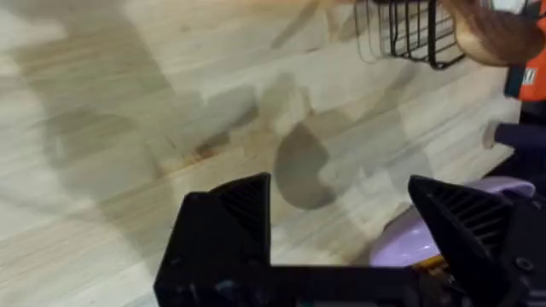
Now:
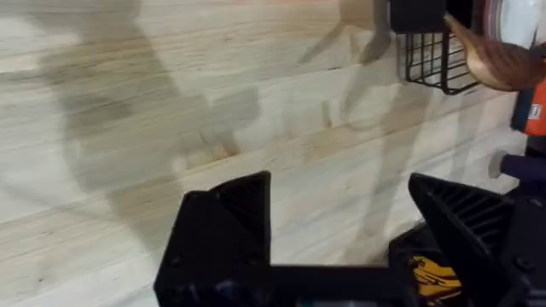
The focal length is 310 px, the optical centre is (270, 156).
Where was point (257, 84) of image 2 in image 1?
[226, 76]
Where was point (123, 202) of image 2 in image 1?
[88, 221]
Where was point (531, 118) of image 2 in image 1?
[525, 83]
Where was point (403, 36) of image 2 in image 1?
[386, 6]
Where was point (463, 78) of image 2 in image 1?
[451, 49]
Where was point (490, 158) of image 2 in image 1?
[484, 129]
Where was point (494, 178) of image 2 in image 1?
[488, 149]
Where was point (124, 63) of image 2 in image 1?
[65, 68]
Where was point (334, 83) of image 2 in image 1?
[313, 66]
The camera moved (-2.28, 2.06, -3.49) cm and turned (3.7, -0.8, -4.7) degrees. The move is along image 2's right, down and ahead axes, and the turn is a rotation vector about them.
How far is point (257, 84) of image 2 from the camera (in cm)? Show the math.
Match in image 1: (226, 76)
Lens distortion: small
Without the rotation = (226, 76) rotated by (-3.7, 0.8, 4.7) degrees = (237, 94)
Shift in x = 237 - 257 = -20 px
Pixels from centre = 237 - 270 = -33 px
Depth = (focal length * move right - pixels from centre * move ahead) / shift = (310 * (-2.28) - (-33) * (-3.49)) / (-20) = (-706.8 - 115.17) / (-20) = -821.97 / (-20) = 41.1 cm
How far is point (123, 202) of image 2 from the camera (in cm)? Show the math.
Match in image 1: (88, 221)
Lens distortion: small
Without the rotation = (88, 221) rotated by (-3.7, 0.8, 4.7) degrees = (86, 226)
Shift in x = 86 - 123 = -37 px
Pixels from centre = 86 - 270 = -184 px
Depth = (focal length * move right - pixels from centre * move ahead) / shift = (310 * (-2.28) - (-184) * (-3.49)) / (-37) = (-706.8 - 642.16) / (-37) = -1348.96 / (-37) = 36.5 cm
